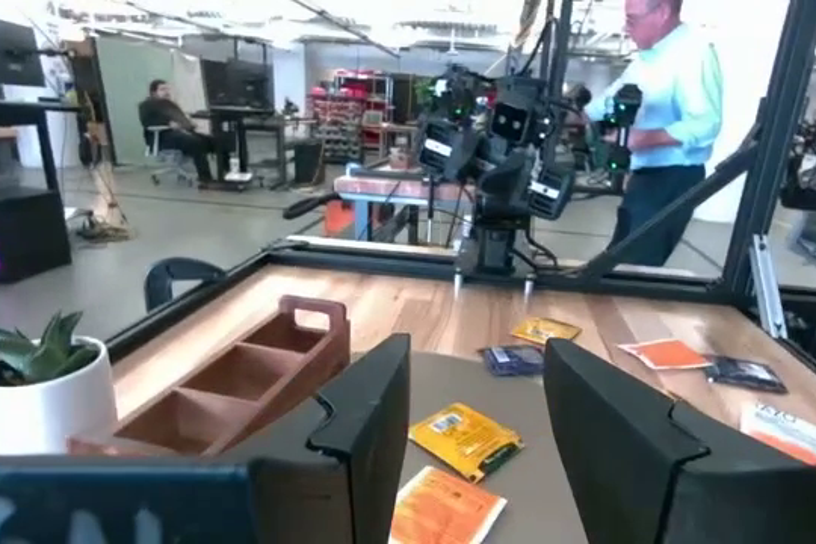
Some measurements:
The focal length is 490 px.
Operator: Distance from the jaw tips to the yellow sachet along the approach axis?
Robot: 9.7 in.
